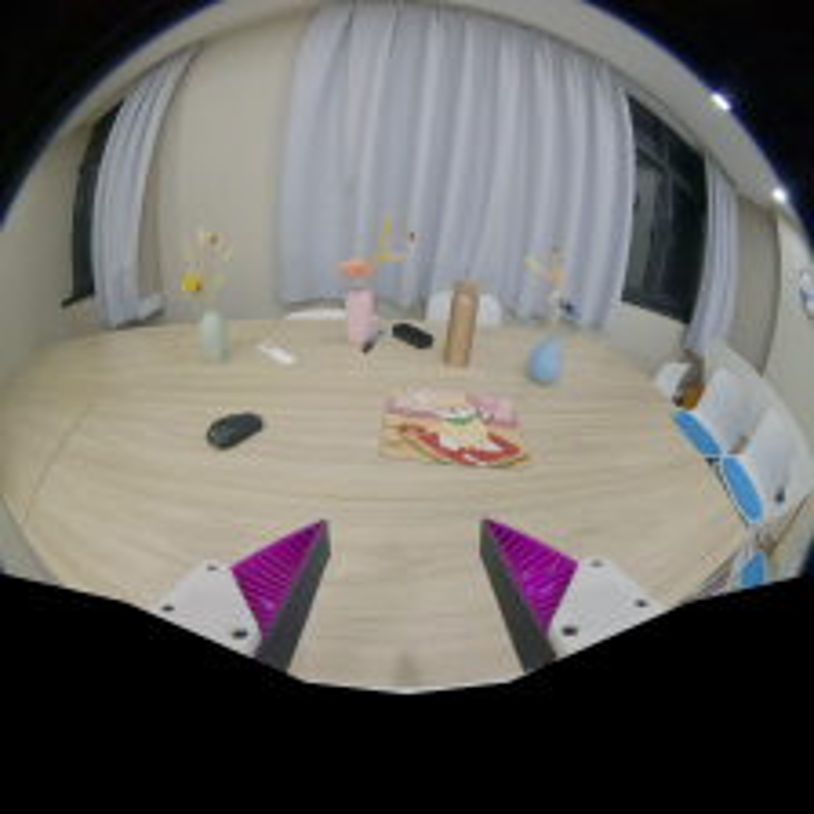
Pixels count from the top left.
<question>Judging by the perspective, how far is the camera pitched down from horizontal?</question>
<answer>approx. 35 degrees</answer>
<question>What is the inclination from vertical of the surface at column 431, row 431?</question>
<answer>approx. 89 degrees</answer>
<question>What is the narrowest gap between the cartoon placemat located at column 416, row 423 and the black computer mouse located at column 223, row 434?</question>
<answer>approx. 0.213 m</answer>
